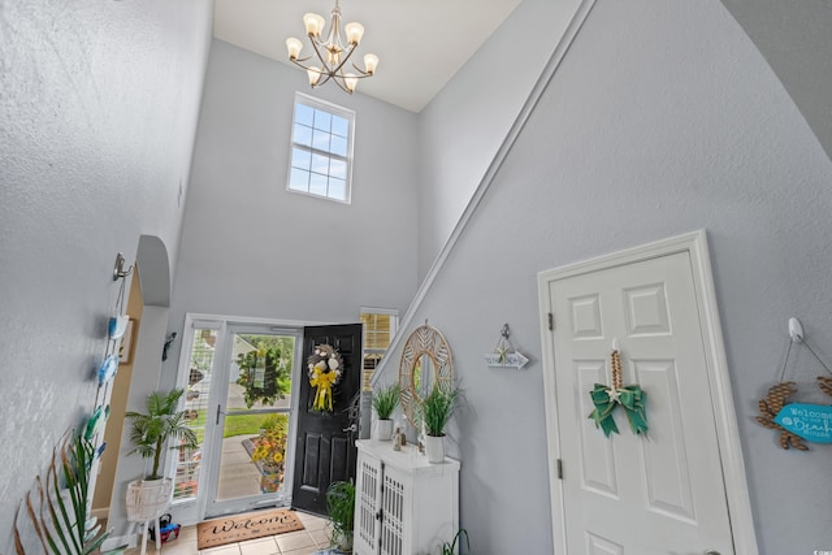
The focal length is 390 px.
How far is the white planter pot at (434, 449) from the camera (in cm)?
256.4
